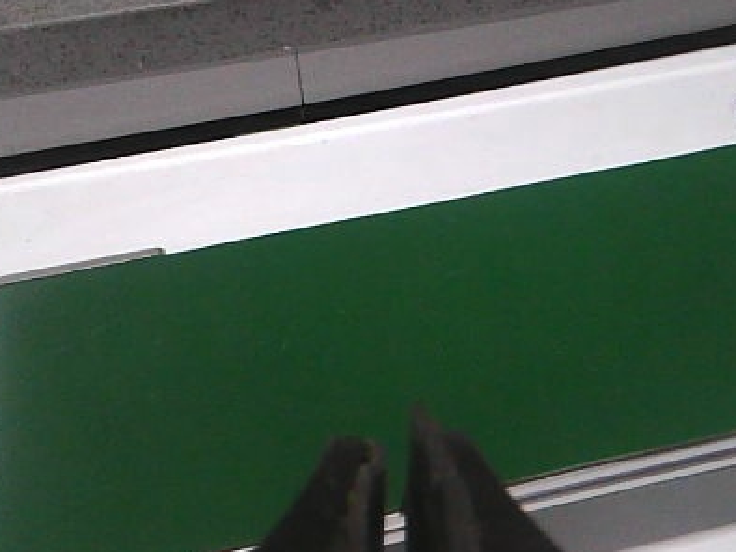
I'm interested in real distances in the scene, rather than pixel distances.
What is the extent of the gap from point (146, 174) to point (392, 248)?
22.0cm

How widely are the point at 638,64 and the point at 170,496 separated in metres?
0.433

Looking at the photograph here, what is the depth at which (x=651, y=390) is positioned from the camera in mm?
340

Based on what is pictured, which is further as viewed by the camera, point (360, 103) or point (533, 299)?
point (360, 103)

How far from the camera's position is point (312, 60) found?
558mm

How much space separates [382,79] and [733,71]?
228 millimetres

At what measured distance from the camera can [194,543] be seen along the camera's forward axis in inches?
12.27

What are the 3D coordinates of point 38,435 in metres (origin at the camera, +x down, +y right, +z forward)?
(0.060, -0.123, 0.347)

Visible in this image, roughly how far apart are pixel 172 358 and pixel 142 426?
0.107 feet

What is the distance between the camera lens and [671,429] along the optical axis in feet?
1.077

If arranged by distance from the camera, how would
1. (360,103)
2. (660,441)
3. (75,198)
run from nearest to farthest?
(660,441) < (75,198) < (360,103)

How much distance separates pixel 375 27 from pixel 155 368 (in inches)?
10.72

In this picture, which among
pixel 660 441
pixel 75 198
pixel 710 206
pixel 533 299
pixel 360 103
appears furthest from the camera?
pixel 360 103

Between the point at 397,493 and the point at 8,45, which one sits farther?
the point at 8,45

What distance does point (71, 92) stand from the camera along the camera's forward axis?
53.9cm

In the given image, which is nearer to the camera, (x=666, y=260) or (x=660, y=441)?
(x=660, y=441)

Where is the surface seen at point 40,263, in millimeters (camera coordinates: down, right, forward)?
(-7, -180, 509)

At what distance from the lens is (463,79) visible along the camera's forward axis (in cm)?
59.3

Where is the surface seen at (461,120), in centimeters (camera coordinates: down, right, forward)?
(-9.8, 5.9, 57.6)

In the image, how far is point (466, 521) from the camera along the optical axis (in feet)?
0.292

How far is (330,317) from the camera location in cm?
37.8

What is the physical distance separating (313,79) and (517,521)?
1.652 ft

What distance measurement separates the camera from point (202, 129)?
580mm
